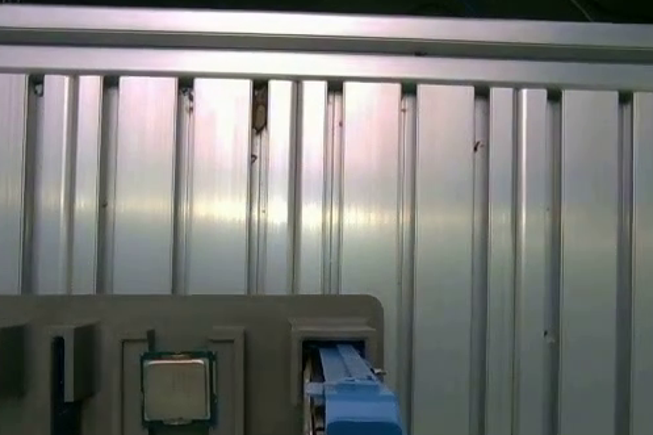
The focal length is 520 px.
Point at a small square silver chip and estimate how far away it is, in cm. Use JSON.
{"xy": [176, 380], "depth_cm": 25.3}
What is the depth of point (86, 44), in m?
0.278
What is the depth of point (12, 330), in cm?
25.3
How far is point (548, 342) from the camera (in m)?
0.282
